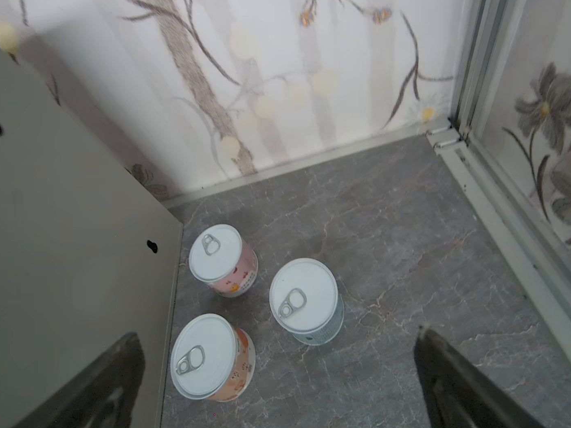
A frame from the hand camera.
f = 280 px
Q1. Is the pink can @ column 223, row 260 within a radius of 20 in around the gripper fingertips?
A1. Yes

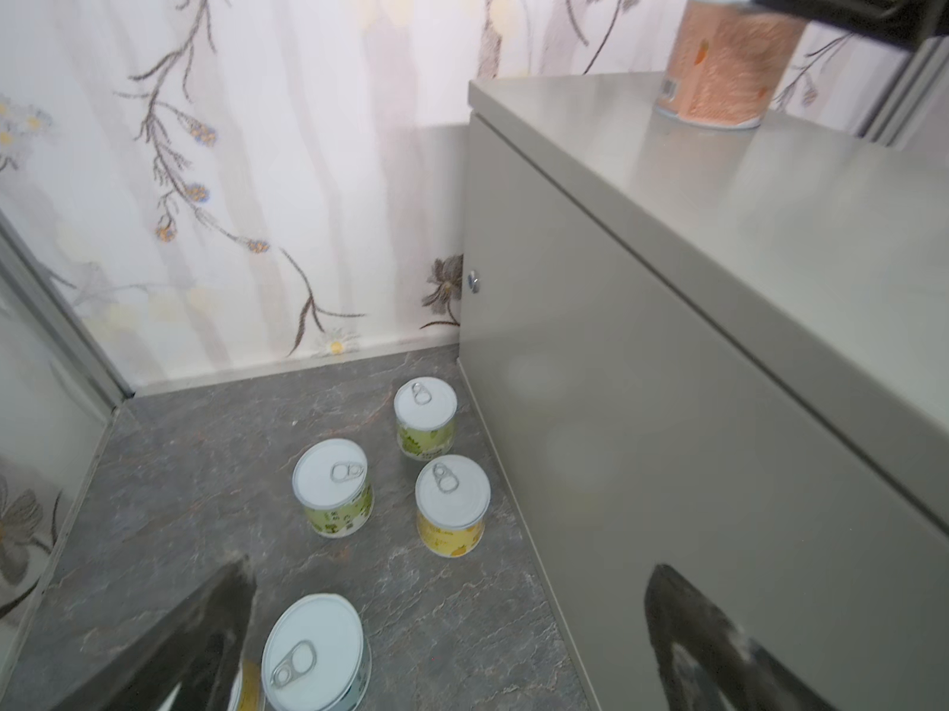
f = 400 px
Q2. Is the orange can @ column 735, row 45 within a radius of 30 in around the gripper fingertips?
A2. Yes

